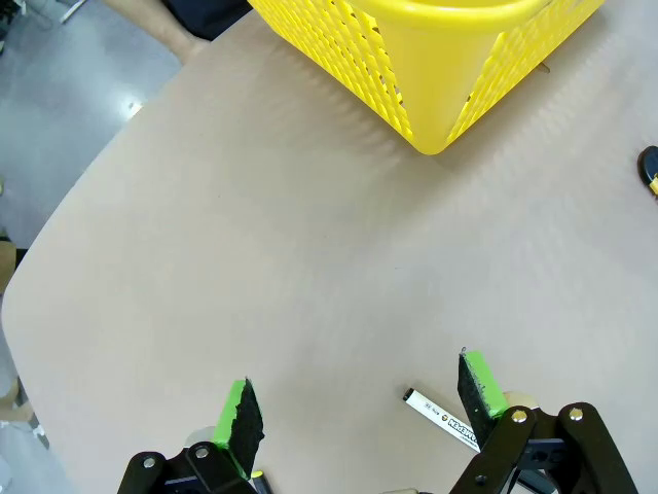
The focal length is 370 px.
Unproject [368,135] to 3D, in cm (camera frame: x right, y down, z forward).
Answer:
(3.0, -8.4, 26.1)

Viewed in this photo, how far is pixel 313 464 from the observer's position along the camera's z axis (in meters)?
0.235

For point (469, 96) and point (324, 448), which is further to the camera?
point (324, 448)

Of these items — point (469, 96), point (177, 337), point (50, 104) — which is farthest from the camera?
point (50, 104)

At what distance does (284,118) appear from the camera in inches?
10.87

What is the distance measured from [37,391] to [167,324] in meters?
0.219

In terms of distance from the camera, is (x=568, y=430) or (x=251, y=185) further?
(x=251, y=185)

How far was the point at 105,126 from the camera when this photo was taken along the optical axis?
1.534m

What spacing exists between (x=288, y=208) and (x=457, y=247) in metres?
0.121

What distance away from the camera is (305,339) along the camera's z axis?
0.250 metres

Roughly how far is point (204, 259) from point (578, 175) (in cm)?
28.8

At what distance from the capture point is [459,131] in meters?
0.224

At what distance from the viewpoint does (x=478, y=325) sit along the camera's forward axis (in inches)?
8.95

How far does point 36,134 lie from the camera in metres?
1.690

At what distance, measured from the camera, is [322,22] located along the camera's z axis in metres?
0.164

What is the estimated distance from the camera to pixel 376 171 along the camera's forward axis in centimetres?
25.6

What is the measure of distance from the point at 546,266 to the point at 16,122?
289.3 cm

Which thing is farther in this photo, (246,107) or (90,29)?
(90,29)

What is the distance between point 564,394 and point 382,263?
16.1cm

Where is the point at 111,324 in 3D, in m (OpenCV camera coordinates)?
(-0.190, 0.065, 0.285)

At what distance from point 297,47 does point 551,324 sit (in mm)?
285

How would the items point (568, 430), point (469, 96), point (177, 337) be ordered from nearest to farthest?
point (568, 430) → point (469, 96) → point (177, 337)

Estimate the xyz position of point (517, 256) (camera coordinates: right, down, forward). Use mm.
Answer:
(127, 4, 228)
